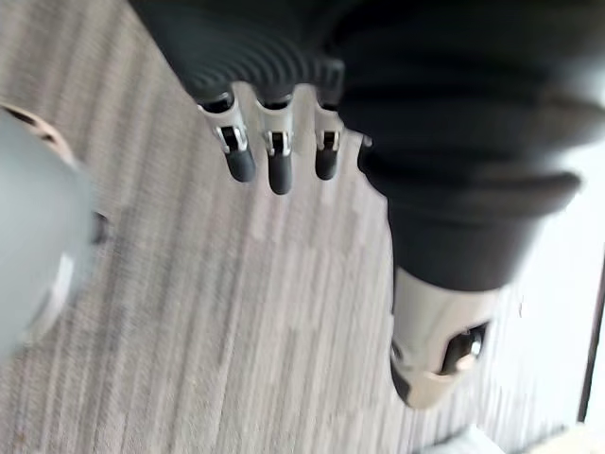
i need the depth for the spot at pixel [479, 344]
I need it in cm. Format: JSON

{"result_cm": 7.6}

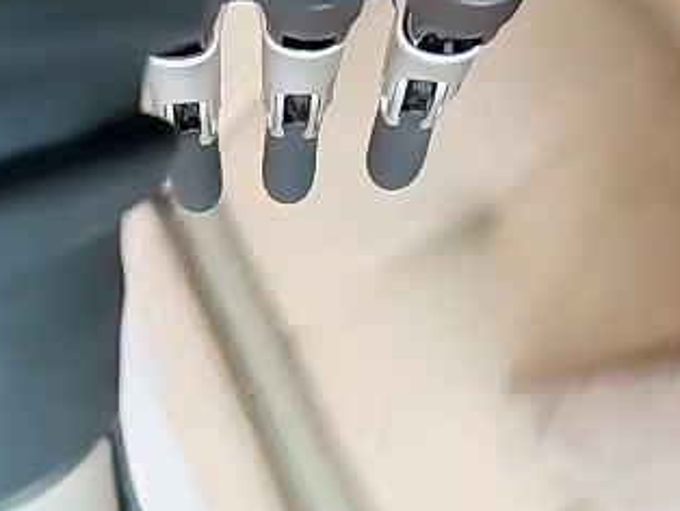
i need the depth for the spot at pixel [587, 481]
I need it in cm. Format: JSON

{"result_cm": 44.3}

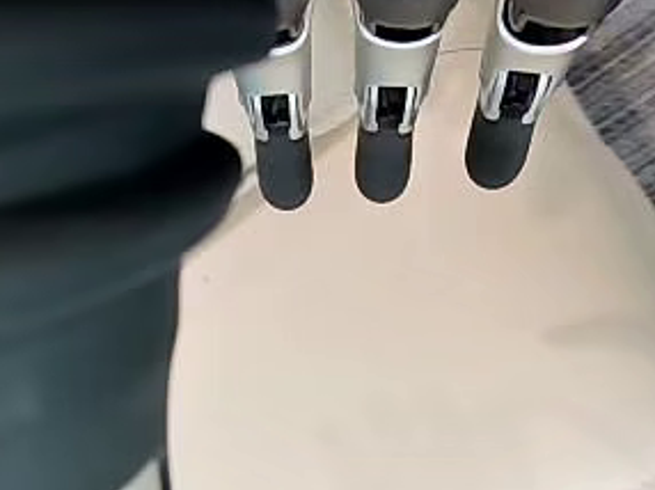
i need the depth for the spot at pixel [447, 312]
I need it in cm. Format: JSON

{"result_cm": 27.2}

